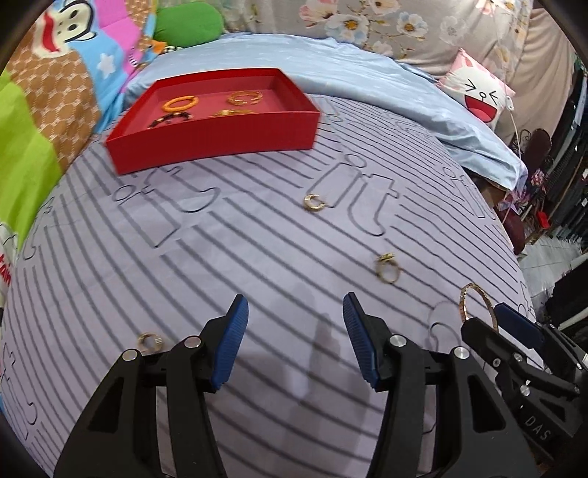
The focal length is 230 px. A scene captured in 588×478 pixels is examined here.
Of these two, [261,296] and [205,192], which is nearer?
[261,296]

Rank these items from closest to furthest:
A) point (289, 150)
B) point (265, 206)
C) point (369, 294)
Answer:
point (369, 294)
point (265, 206)
point (289, 150)

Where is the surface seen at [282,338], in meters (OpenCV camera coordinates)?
(-0.007, 0.064, 0.135)

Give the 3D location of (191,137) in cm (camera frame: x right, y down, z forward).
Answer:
(-10.4, -10.3, 19.7)

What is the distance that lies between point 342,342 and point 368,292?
4.4 cm

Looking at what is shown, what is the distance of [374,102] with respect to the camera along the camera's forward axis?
39.4cm

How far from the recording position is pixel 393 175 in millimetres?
251

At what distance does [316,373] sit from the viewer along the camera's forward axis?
0.12 meters

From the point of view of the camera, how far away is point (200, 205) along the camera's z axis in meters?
0.19

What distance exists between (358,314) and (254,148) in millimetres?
204

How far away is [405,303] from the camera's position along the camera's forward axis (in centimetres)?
15.8

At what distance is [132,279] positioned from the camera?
139 millimetres

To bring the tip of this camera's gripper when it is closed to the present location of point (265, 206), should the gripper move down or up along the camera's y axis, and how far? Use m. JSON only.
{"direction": "up", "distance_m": 0.063}

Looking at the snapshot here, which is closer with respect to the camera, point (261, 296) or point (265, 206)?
point (261, 296)

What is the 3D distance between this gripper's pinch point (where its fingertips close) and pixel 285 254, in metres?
0.05

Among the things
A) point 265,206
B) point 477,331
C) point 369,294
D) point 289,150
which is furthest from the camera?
point 289,150

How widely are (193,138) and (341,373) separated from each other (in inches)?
9.56

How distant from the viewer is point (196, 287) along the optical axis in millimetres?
146

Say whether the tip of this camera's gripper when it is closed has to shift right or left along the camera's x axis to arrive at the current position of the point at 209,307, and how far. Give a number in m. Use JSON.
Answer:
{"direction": "left", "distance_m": 0.056}

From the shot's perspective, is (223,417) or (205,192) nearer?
(223,417)

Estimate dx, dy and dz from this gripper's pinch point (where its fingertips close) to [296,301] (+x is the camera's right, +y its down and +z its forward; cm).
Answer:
(0.2, 0.8, 2.1)

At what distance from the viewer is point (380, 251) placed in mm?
184

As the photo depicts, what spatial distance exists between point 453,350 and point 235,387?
118mm

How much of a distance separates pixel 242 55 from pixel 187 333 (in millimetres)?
649

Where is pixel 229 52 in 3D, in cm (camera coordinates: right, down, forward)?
(-19.0, -55.1, 48.1)

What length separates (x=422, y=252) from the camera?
18.8cm
